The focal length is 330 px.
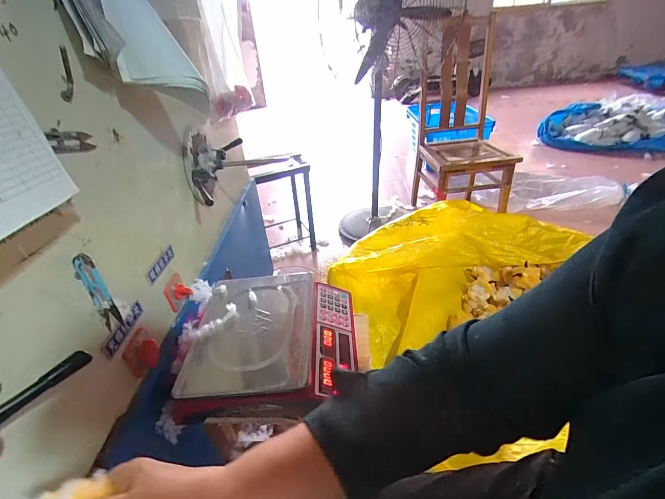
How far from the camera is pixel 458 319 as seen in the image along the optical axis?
1.227 metres

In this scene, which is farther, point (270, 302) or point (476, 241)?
point (476, 241)

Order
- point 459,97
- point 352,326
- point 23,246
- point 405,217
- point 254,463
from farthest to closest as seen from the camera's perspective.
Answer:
1. point 459,97
2. point 405,217
3. point 352,326
4. point 23,246
5. point 254,463

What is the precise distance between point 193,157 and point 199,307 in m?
0.346

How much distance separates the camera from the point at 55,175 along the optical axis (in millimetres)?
357

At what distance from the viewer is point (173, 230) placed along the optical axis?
0.696 meters

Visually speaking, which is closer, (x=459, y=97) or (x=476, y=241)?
(x=476, y=241)

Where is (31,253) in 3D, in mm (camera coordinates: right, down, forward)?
(-336, 5, 373)

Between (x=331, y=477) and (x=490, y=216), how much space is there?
5.129ft

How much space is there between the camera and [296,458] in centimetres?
25.2

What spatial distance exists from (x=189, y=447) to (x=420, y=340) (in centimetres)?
86.3

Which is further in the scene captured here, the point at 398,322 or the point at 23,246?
the point at 398,322

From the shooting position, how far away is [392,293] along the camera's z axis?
142.6cm

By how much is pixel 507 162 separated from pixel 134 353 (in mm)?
1794

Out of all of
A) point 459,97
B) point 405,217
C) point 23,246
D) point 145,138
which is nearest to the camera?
point 23,246

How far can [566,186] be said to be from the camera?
2.075 metres

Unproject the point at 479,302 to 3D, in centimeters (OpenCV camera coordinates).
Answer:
(58.7, 21.1, 132.9)

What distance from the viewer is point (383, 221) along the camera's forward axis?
191.4 cm

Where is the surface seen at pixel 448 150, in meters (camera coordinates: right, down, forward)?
(0.643, -0.549, 1.856)

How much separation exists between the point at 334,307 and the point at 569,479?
1.861 ft

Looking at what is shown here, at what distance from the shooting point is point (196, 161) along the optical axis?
788 millimetres

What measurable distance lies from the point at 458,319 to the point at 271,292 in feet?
2.622

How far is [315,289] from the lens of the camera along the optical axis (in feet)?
2.412
